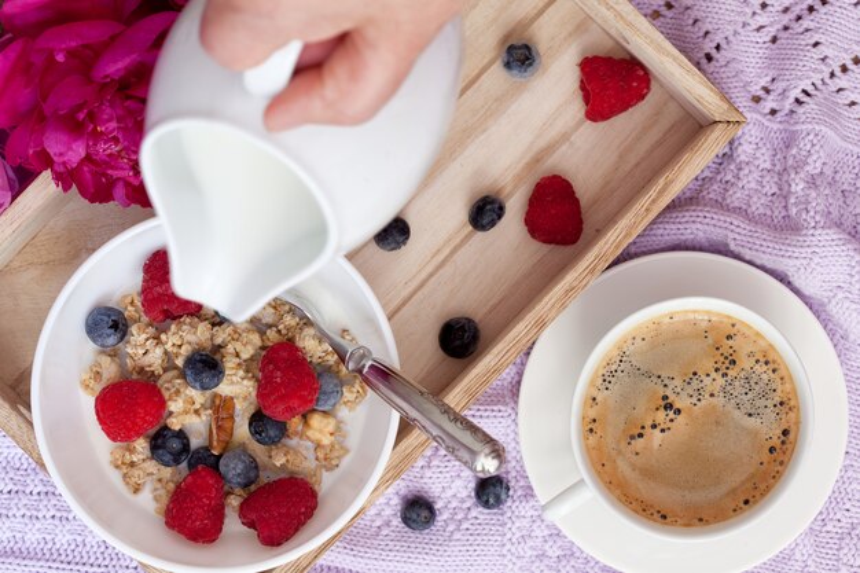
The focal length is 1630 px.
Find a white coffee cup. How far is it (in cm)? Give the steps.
Pixel: (579, 440)
Edges: (551, 520), (787, 344)
Span in pixels = √((787 - 551)² + (520 - 344)²) = 294 px
Physical span ≈ 11.8 cm
Depth = focal length × physical span / span in pixels = 1630 × 11.8 / 294 = 65.4 cm
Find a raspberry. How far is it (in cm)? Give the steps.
Pixel: (278, 510)
Edges: (246, 526), (313, 489)
Span in pixels = √((313 - 246)² + (526 - 489)²) = 77 px
Physical span ≈ 3.0 cm
Depth = focal length × physical span / span in pixels = 1630 × 3.0 / 77 = 63.5 cm
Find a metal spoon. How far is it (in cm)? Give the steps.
Pixel: (412, 400)
Edges: (289, 301), (498, 469)
Span in pixels = √((498 - 289)² + (469 - 301)²) = 268 px
Physical span ≈ 9.8 cm
Depth = focal length × physical span / span in pixels = 1630 × 9.8 / 268 = 59.6 cm
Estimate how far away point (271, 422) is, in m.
0.638
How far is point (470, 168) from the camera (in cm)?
65.5
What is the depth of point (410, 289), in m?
0.660
